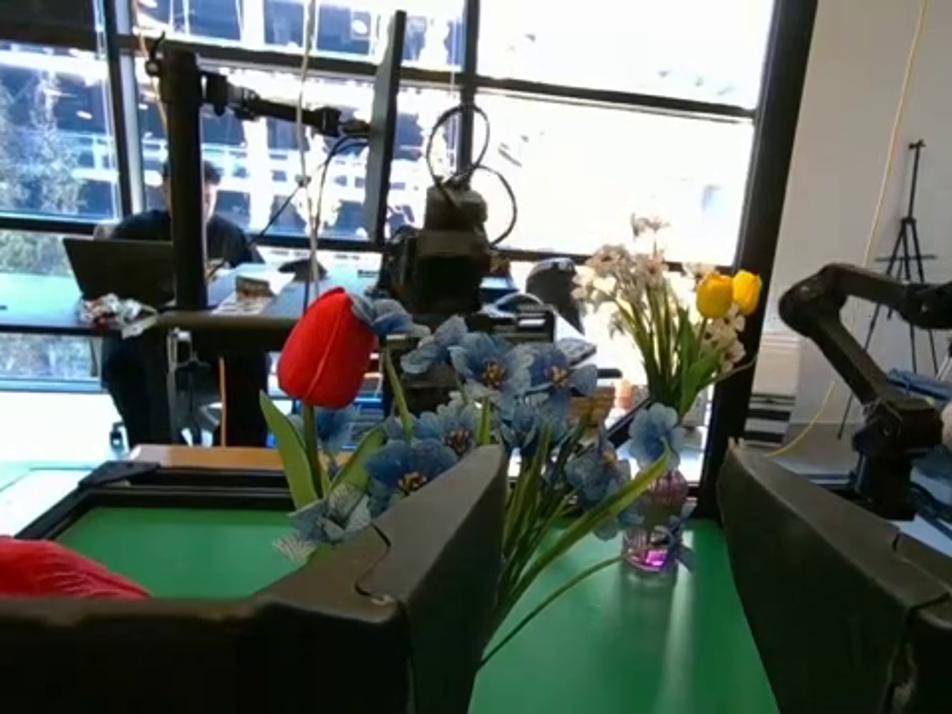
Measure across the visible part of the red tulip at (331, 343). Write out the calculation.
Real size ~ 4.4 cm
Edge pixels: (307, 401), (350, 300)
Apparent size = sqrt((350 - 307)**2 + (401 - 300)**2) = 110 px
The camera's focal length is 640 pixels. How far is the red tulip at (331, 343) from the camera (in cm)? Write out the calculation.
Distance from the camera = focal length * real size / apparent size = 640 * 4.4 / 110 = 25.6 cm
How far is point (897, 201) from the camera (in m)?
3.273
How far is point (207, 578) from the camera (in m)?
0.610
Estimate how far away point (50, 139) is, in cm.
302.8
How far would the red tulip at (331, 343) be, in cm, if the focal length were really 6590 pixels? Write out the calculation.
Distance from the camera = focal length * real size / apparent size = 6590 * 4.4 / 110 = 263.6 cm
